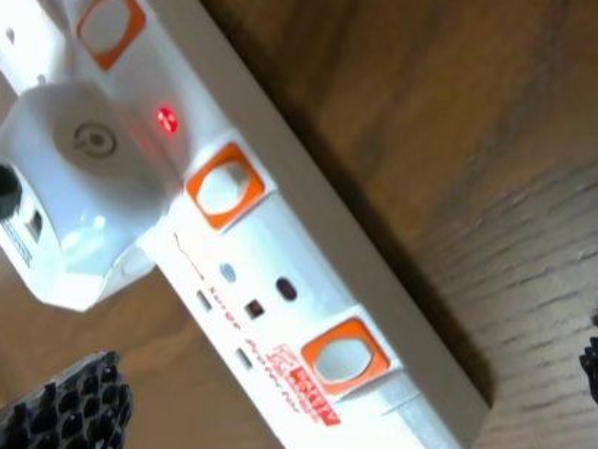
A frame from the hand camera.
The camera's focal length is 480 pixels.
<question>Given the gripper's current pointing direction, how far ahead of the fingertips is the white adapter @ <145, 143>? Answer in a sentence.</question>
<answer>The approach-axis offset between the TCP and the white adapter @ <145, 143> is 1.7 in.</answer>
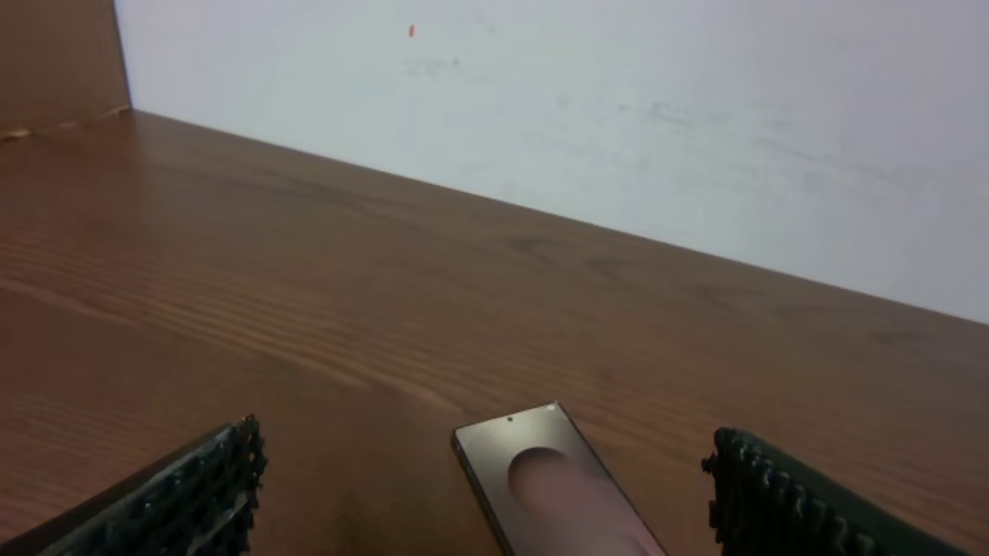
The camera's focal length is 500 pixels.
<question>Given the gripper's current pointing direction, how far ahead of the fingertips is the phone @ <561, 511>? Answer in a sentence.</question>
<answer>The approach-axis offset between the TCP and the phone @ <561, 511> is 4.8 in.</answer>
